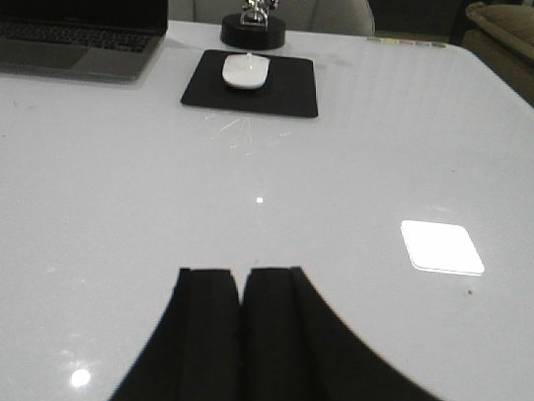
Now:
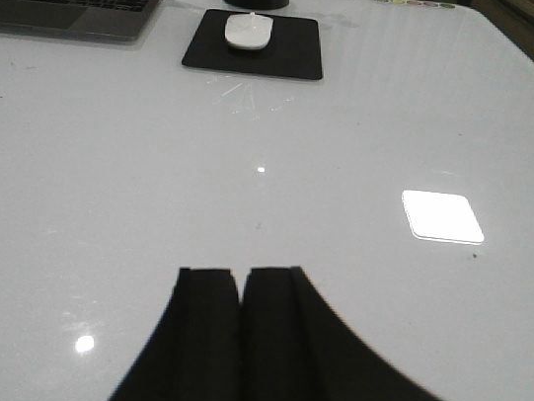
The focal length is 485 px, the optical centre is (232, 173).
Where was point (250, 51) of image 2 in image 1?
[247, 90]
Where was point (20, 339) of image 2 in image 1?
[18, 378]
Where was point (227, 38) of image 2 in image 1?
[225, 77]
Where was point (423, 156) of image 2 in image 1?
[419, 191]
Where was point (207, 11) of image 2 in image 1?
[206, 51]
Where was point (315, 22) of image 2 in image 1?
[310, 61]
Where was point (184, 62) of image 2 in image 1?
[183, 101]
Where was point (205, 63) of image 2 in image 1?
[204, 102]
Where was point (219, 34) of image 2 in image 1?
[217, 73]
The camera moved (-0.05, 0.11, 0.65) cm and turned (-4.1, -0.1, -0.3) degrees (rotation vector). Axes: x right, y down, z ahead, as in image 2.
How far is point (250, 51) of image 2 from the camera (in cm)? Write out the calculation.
In image 1: (247, 90)
Lens distortion: small
Corrected for the turn = (247, 90) rotated by (4.1, 0.1, 0.3) degrees = (249, 54)
Disparity in y = 54 - 51 = 3 px, too small to triangulate
Estimated depth ≈ 60.1 cm
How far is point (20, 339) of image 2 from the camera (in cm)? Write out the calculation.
In image 1: (18, 378)
Lens distortion: small
Corrected for the turn = (18, 378) rotated by (4.1, 0.1, 0.3) degrees = (24, 337)
Disparity in x = 24 - 20 = 4 px, too small to triangulate
Estimated depth ≈ 26.4 cm
